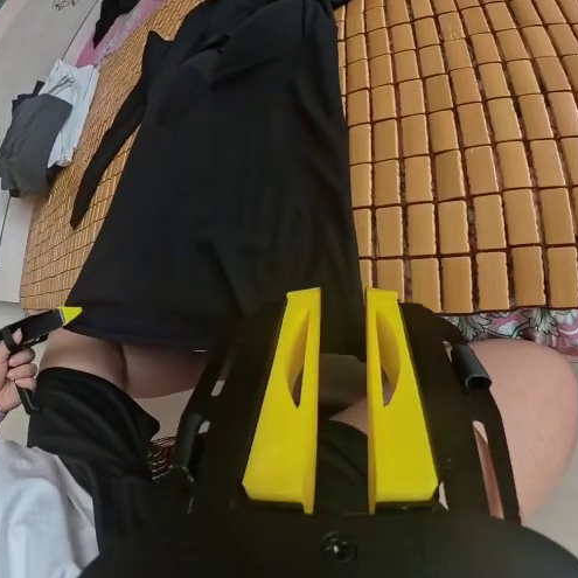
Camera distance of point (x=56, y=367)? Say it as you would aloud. forty-eight centimetres
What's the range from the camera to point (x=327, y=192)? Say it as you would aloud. twenty-seven centimetres
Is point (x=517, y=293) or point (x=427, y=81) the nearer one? point (x=517, y=293)
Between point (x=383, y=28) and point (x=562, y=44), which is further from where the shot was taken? point (x=383, y=28)
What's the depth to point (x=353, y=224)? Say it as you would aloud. twenty-five centimetres
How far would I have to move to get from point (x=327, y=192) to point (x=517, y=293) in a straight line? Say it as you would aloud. seventeen centimetres
